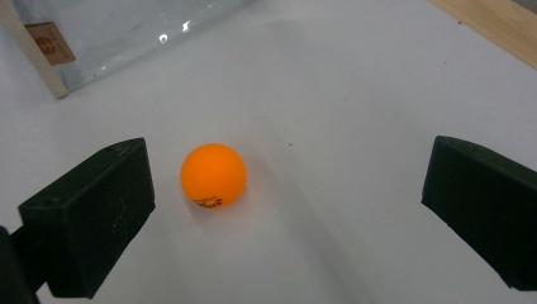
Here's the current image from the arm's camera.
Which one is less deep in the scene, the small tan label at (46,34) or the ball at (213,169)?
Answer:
ball
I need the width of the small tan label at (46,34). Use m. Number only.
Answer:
0.017
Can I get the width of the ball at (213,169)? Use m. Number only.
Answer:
0.038
